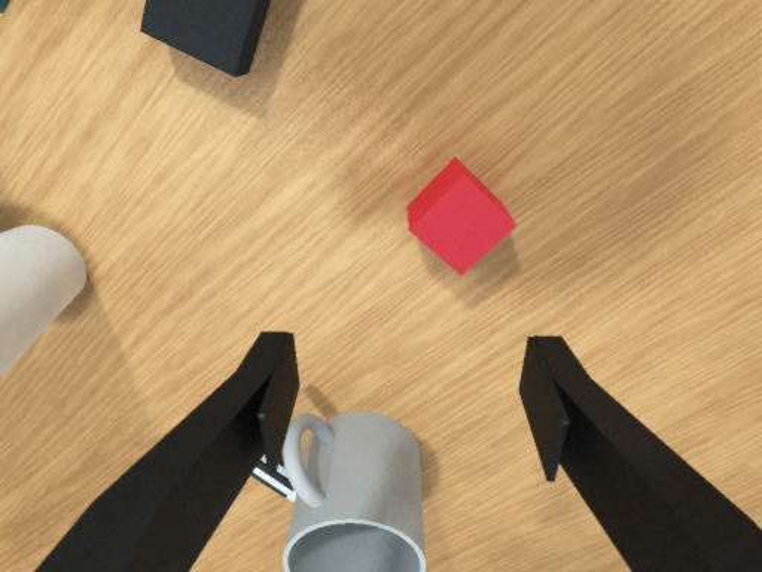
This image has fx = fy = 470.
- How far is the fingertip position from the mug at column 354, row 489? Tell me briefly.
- Something like 168 mm.
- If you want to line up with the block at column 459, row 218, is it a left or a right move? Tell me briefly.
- The block at column 459, row 218? right.
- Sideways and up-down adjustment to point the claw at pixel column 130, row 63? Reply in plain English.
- 133 mm left and 64 mm up in the gripper's own frame.
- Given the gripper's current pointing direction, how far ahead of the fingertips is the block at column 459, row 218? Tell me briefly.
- 104 mm or so.
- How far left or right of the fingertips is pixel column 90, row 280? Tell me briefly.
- Something like 187 mm left.
